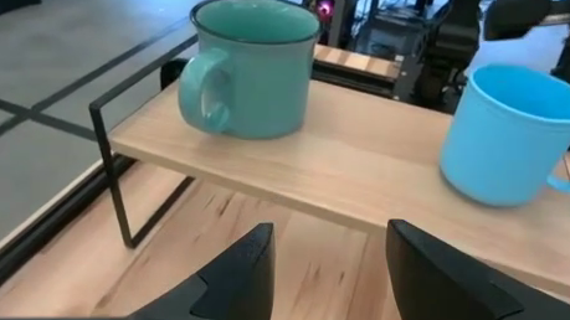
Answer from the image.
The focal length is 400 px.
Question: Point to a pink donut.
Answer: not found

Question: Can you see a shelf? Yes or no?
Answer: yes

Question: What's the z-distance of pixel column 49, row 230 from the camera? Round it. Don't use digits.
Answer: forty-four centimetres

